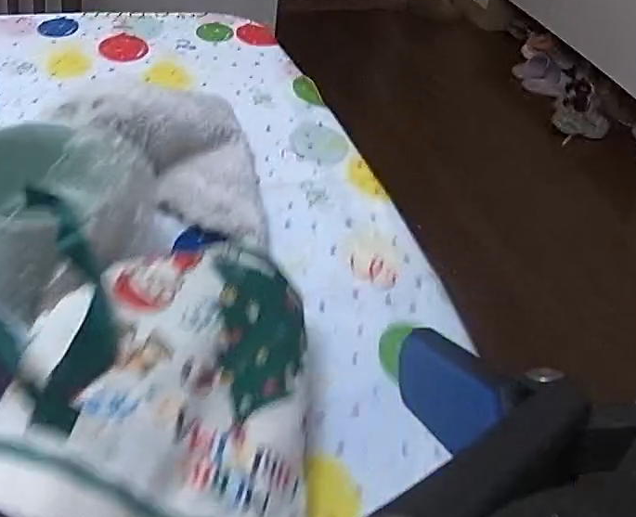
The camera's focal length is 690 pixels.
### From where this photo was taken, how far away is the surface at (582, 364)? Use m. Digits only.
1.406

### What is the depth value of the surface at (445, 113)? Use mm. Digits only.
2080

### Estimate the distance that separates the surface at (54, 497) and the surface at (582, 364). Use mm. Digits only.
1381

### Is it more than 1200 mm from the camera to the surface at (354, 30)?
yes

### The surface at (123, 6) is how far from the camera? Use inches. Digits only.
50.5

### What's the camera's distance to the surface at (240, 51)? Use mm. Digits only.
584

